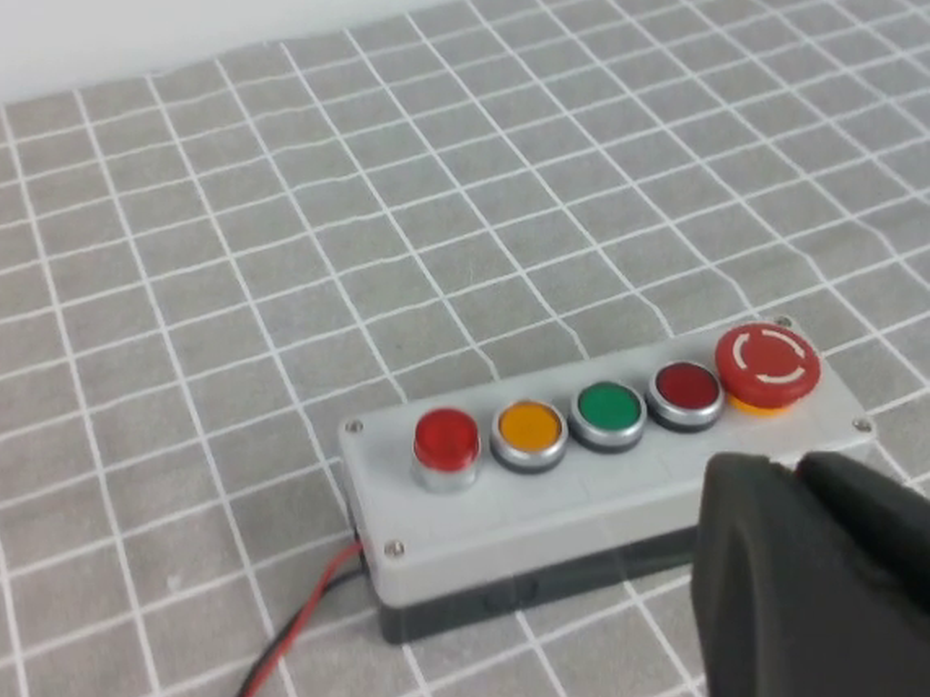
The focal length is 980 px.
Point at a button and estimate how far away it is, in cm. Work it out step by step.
Position in the image: (609, 412)
Opposite edges: (570, 416), (645, 416)
Apparent size = 645 - 570 = 75 px
True size ≈ 2.8 cm
Distance from the camera = focal length · true size / apparent size = 980 · 2.8 / 75 = 36.6 cm
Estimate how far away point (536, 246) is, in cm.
56.4
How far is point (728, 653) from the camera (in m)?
0.078
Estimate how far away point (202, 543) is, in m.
0.437
